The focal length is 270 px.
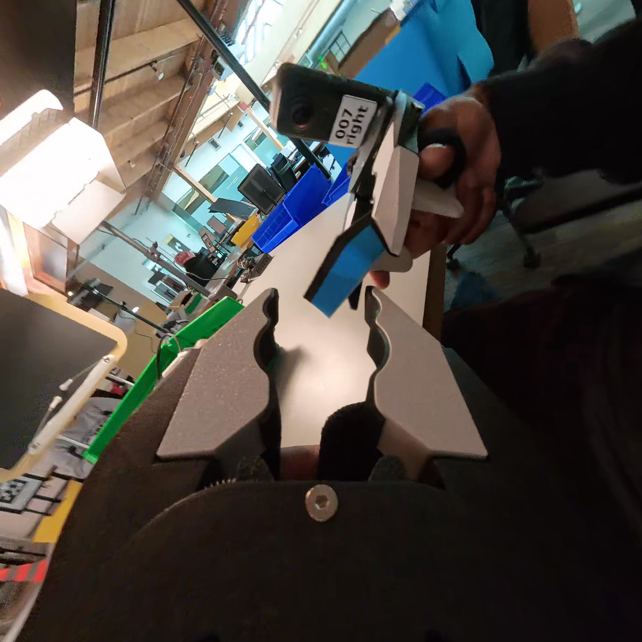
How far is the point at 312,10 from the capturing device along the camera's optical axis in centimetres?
453.7

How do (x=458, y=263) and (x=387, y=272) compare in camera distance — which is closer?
(x=387, y=272)

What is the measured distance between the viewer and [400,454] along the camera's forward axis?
0.219 feet

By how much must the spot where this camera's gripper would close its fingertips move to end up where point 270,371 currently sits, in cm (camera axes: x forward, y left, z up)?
(21.7, 7.0, -8.6)

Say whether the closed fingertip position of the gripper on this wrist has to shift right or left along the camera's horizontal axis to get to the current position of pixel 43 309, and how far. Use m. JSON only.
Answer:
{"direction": "left", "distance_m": 0.616}

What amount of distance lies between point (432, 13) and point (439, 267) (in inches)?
26.04

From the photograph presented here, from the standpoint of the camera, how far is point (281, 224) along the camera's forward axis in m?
1.042

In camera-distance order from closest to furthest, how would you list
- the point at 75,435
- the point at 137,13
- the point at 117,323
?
the point at 117,323 → the point at 75,435 → the point at 137,13

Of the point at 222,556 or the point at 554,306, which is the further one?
the point at 554,306

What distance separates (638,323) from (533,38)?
1481mm

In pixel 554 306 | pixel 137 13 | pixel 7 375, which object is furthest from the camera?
pixel 137 13

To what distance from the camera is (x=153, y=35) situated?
402.8 centimetres

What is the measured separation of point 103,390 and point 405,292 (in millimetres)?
3770

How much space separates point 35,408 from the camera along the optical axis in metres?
0.539

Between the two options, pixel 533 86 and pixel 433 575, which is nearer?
pixel 433 575

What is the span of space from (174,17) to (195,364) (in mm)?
6786

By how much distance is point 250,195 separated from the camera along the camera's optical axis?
2129 millimetres

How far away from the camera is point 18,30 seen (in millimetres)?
1848

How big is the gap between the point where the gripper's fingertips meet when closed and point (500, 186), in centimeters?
19.2

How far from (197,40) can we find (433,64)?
647.5 centimetres

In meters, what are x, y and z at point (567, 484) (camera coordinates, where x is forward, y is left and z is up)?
(0.217, -0.199, -0.132)

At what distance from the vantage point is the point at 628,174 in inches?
8.39

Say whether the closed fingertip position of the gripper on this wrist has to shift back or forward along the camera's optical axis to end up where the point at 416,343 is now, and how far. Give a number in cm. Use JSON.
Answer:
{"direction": "back", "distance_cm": 5.8}

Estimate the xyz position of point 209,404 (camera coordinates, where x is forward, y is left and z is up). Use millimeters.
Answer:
(74, 31, -23)

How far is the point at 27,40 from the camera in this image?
6.192ft

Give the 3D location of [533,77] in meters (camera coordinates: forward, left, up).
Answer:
(0.195, -0.154, 0.177)

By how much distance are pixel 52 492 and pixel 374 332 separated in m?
3.516
